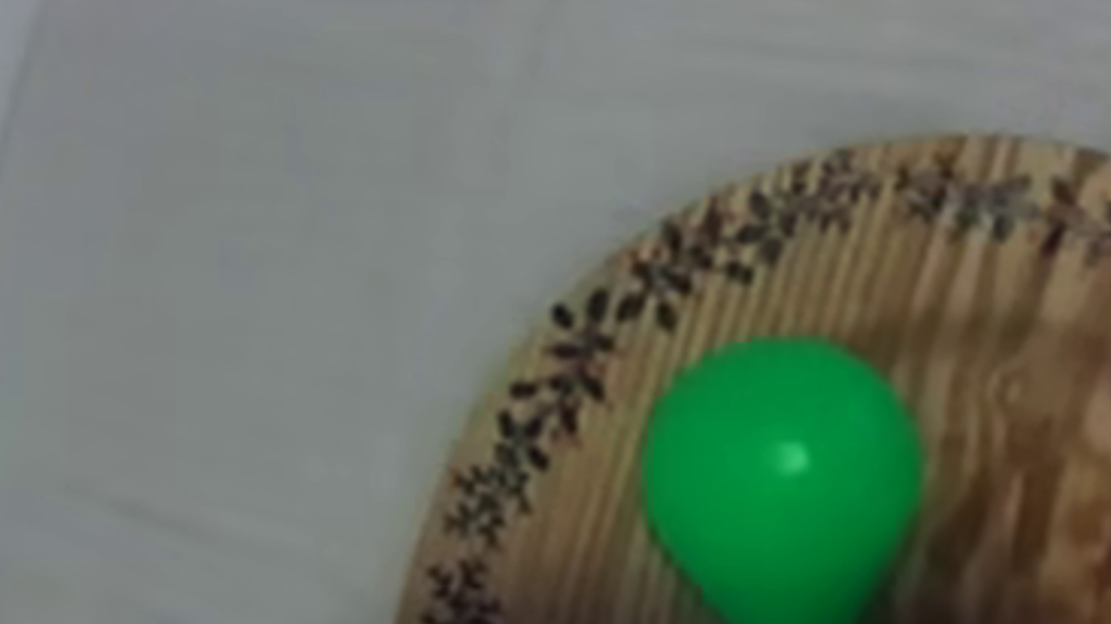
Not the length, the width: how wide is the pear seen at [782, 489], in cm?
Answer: 6.8 cm wide.
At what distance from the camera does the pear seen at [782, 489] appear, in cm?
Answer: I'd estimate 27.3 cm.
